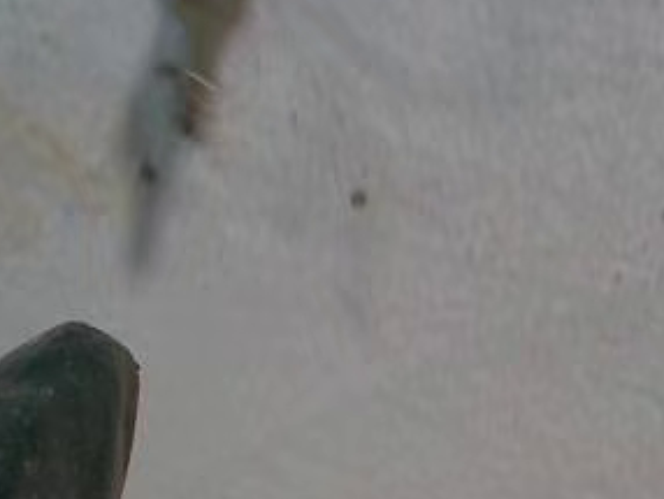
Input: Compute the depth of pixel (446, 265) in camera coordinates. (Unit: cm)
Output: Maybe 20.8 centimeters.
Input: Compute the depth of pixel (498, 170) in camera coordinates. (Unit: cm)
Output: Maybe 19.6 centimeters.
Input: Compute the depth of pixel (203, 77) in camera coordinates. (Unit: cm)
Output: Maybe 20.6 centimeters.
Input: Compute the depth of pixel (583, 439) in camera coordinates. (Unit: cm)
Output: Maybe 21.5 centimeters.
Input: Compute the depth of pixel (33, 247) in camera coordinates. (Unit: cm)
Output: Maybe 24.0 centimeters.
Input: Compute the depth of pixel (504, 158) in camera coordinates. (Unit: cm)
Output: Maybe 19.4 centimeters.
